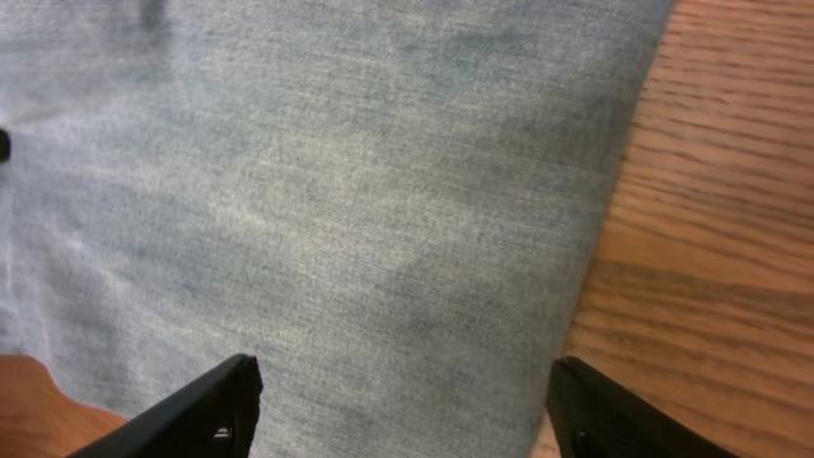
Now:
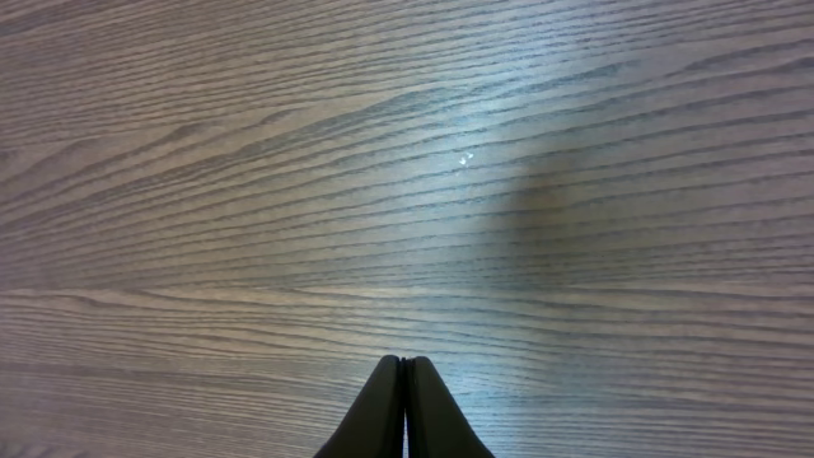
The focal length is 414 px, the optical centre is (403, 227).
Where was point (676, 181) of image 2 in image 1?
out of view
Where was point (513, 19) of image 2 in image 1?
out of view
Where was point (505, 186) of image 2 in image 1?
out of view
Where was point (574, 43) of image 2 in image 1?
out of view
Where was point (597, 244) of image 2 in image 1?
out of view
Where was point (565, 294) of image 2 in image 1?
out of view
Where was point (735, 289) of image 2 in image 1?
out of view
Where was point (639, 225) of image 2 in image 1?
out of view
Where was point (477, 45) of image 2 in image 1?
out of view
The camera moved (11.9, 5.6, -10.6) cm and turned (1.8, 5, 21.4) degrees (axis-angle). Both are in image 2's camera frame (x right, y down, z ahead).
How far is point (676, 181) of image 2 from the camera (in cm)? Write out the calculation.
Same point in image 1: out of view, so can't triangulate
Depth ≈ 21.5 cm
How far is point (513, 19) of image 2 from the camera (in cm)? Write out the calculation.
Same point in image 1: out of view, so can't triangulate
Depth ≈ 21.8 cm
